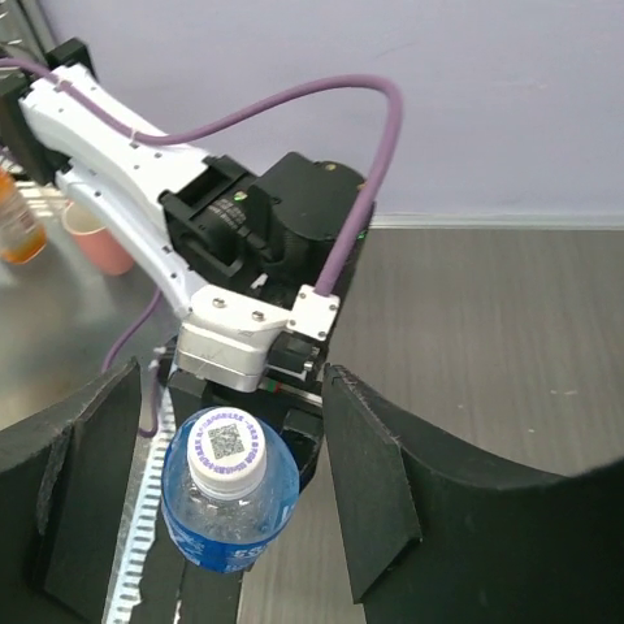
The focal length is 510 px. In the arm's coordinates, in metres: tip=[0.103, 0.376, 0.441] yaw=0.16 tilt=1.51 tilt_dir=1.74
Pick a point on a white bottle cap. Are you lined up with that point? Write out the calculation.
White bottle cap: pixel (226, 442)
Going straight down, the gripper lands at: (247, 436)
Gap right in the image ≈ -0.007 m
Gap up in the image ≈ -0.002 m
Image right, in the arm's axes = (cos(yaw), sin(yaw)) = (cos(0.16), sin(0.16)) = (0.987, 0.159)
Image up, in the arm's axes = (-sin(yaw), cos(yaw)) = (-0.159, 0.987)
Move = gap right × image right + gap up × image up = -0.007 × (0.987, 0.159) + (-0.002) × (-0.159, 0.987) = (-0.007, -0.003) m
New position = tip + move = (0.103, 0.376) + (-0.007, -0.003) = (0.096, 0.373) m
Length of the move = √((-0.007)² + (-0.003)²) = 0.008 m
Lined up (within 0.02 m)? 0.008 < 0.02, so yes
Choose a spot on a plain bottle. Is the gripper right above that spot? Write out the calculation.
Plain bottle: pixel (229, 477)
Going straight down, the gripper lands at: (247, 436)
Gap right in the image ≈ -0.007 m
Gap up in the image ≈ -0.013 m
Image right, in the arm's axes = (cos(yaw), sin(yaw)) = (cos(0.16), sin(0.16)) = (0.987, 0.159)
Image up, in the arm's axes = (-sin(yaw), cos(yaw)) = (-0.159, 0.987)
Move = gap right × image right + gap up × image up = -0.007 × (0.987, 0.159) + (-0.013) × (-0.159, 0.987) = (-0.005, -0.014) m
New position = tip + move = (0.103, 0.376) + (-0.005, -0.014) = (0.098, 0.362) m
Length of the move = √((-0.005)² + (-0.014)²) = 0.015 m
Lined up (within 0.02 m)? 0.015 < 0.02, so yes
